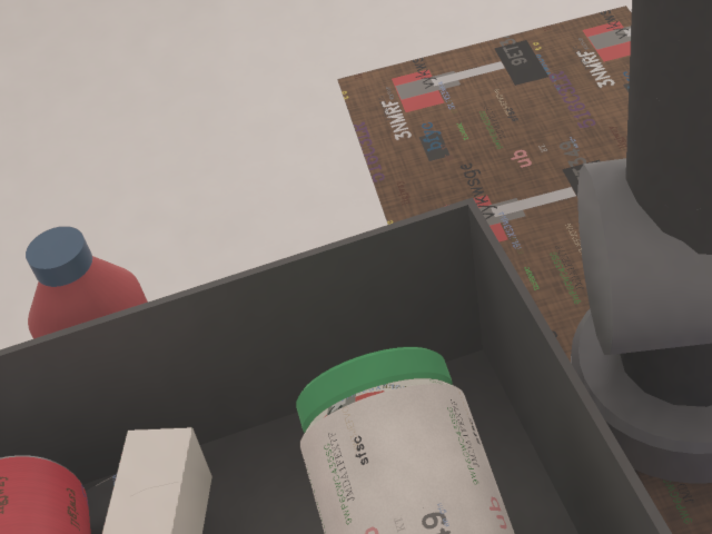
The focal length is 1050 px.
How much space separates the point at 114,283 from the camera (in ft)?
1.771

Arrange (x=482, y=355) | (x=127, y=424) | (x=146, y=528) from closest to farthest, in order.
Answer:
(x=146, y=528) < (x=127, y=424) < (x=482, y=355)

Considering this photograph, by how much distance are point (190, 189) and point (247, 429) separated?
1282mm

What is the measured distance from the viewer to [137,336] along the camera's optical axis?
528mm

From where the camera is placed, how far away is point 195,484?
19.28 inches

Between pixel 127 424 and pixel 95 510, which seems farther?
pixel 127 424

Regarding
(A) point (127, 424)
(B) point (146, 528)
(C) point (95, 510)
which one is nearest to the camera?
(B) point (146, 528)

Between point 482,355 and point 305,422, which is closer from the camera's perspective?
point 305,422

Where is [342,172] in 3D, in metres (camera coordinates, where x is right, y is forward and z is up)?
(-0.024, 1.811, 0.163)

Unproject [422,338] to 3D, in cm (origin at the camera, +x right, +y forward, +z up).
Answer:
(3.8, 59.4, -4.1)

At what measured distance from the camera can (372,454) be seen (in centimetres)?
41.6

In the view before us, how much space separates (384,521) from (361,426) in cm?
3.9

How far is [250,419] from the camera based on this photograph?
0.598 meters

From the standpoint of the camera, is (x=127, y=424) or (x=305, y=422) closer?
(x=305, y=422)

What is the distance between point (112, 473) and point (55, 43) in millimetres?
1834

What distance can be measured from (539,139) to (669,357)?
0.271 meters

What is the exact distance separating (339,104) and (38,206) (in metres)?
0.578

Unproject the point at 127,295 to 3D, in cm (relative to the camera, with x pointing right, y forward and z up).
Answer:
(-11.9, 54.4, -1.5)

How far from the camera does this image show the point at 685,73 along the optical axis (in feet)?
1.296

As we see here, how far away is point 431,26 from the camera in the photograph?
208.0cm

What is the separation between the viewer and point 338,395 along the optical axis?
43.4 centimetres

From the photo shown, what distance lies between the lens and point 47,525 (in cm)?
45.2
